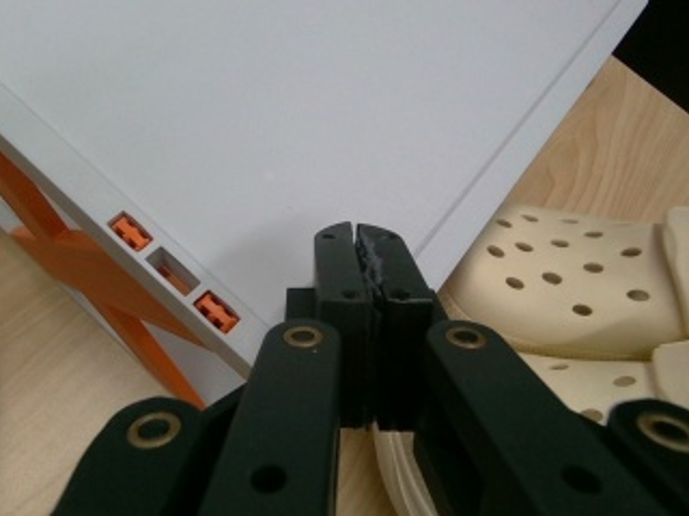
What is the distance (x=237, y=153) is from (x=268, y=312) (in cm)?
4.5

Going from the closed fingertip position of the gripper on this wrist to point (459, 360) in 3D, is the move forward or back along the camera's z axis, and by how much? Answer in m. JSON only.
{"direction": "back", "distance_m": 0.044}

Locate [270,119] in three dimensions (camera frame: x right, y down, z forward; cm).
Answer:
(-2.0, -3.8, 12.6)

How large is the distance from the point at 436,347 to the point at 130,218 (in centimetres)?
7.1

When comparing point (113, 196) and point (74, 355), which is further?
point (74, 355)

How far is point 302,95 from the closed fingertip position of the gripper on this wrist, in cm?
5.8

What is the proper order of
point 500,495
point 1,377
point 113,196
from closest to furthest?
point 500,495, point 113,196, point 1,377

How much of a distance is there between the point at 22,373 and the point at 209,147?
0.193 m

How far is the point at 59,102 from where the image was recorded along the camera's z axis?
10.8 cm

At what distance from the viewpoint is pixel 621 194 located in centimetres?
41.8

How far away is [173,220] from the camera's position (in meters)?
0.107

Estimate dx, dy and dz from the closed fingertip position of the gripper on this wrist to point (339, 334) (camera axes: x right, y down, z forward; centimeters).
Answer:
(-0.2, 0.6, -3.9)

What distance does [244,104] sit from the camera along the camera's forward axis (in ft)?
0.410

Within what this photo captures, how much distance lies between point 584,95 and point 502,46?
35.0cm

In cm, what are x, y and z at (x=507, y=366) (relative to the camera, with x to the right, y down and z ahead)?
(2.3, 1.5, 6.8)

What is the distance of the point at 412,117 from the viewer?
142 millimetres

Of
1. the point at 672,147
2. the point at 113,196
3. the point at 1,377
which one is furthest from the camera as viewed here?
the point at 672,147

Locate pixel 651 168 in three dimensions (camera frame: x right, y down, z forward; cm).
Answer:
(27.8, -8.1, 44.5)

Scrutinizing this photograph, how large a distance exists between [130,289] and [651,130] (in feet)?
1.665

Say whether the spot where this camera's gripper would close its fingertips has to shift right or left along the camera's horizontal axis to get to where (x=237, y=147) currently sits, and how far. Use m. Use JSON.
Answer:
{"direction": "left", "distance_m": 0.029}

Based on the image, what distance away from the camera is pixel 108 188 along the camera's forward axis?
10.1 cm

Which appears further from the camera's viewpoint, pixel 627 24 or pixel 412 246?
pixel 627 24

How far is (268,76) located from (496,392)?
0.347ft

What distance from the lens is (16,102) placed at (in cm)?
10.3

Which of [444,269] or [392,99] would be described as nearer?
[444,269]

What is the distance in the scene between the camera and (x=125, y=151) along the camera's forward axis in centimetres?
10.9

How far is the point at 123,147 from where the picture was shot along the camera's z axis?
109mm
